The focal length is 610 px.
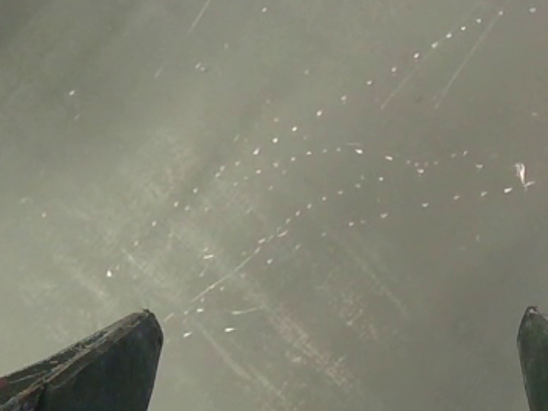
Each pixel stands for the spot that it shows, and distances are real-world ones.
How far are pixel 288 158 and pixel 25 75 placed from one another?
17.5cm

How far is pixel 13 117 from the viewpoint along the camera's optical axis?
38.2 cm

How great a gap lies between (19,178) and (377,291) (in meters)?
0.217

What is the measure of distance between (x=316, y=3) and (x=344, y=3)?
0.052 ft

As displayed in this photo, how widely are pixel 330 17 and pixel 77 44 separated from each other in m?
0.153

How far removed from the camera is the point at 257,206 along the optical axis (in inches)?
12.68

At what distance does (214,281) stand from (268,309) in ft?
0.109

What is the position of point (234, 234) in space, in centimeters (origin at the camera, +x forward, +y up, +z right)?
(32.2, -1.5, -2.0)

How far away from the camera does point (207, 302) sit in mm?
317

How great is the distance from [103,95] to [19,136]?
56mm

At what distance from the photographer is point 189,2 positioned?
36.6cm

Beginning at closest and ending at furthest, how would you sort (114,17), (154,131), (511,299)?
(511,299) < (154,131) < (114,17)

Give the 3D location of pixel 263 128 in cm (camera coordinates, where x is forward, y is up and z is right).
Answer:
(33.2, 4.1, -0.5)

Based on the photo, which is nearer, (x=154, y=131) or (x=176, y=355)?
(x=176, y=355)

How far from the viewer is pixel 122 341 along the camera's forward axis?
130 millimetres

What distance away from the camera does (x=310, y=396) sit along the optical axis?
0.949 ft

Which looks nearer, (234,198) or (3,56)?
(234,198)

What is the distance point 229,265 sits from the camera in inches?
12.54

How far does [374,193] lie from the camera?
0.305 m

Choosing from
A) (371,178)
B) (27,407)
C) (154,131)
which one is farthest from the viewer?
(154,131)

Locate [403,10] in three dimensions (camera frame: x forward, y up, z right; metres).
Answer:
(0.325, 0.104, 0.069)

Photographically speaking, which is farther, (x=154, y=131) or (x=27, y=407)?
(x=154, y=131)

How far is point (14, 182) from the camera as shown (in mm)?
371
